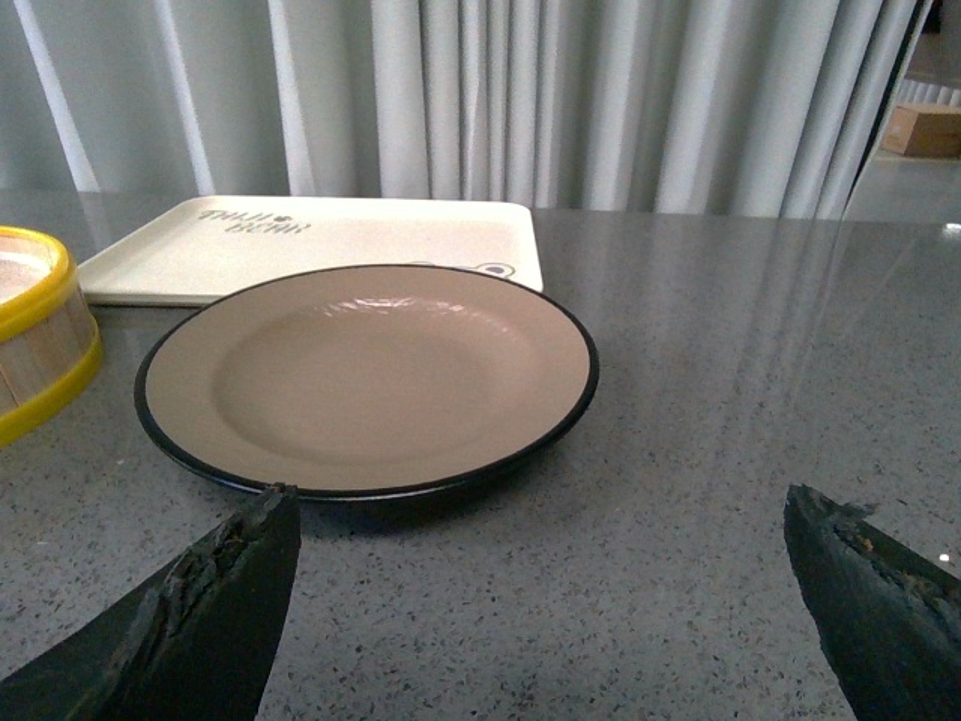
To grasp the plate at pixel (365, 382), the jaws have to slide left.
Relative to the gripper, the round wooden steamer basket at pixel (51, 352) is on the left.
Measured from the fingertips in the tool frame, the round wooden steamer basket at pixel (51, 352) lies 24.9 cm to the left, 8.9 cm down and 21.5 cm forward.
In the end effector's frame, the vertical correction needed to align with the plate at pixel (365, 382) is 10.7 cm down.
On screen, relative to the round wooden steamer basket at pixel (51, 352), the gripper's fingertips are lower.
